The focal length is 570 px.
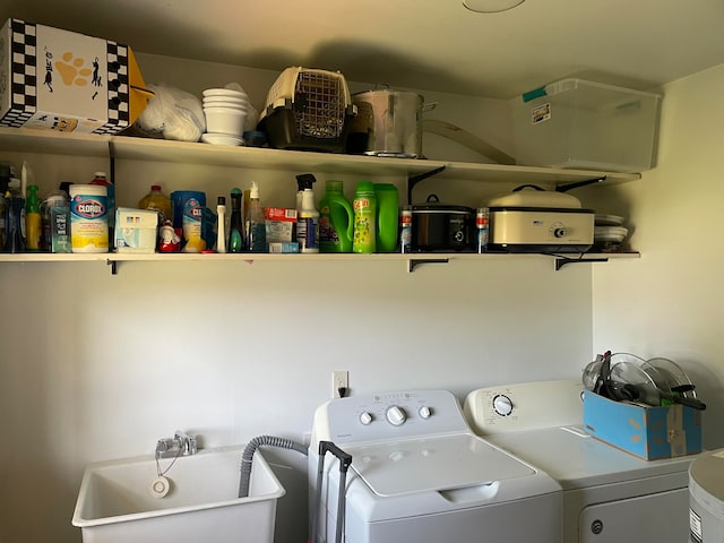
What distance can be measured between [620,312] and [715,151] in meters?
0.75

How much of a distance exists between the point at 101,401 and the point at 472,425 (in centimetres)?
131

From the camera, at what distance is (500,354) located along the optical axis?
94.8 inches

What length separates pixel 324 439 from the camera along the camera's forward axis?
1939 millimetres

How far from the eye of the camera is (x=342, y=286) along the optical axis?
7.07ft

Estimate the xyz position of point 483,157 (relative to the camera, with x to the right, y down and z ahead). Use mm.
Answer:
(502, -469, 2359)

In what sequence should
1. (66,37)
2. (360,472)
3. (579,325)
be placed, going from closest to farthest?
(66,37) < (360,472) < (579,325)

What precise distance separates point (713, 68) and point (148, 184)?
2.00 m

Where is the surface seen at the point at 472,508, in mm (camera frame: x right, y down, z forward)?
(300, 645, 1556)

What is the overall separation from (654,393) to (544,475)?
57 centimetres

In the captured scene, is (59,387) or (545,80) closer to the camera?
(59,387)

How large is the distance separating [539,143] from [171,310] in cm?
150

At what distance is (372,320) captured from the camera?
2201 mm

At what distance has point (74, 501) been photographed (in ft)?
5.98

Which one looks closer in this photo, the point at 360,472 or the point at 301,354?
the point at 360,472

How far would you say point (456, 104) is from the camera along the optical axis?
2.33 metres

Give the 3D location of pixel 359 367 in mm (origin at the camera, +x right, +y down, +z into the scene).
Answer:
(-11, 365, 2184)

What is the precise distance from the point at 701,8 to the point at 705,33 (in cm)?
21

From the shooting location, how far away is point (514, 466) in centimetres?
175

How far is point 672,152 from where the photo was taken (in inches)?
86.4

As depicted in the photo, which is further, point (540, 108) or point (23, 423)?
point (540, 108)

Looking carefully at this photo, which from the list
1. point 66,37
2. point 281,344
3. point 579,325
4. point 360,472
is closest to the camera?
point 66,37

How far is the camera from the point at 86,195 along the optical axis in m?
1.55
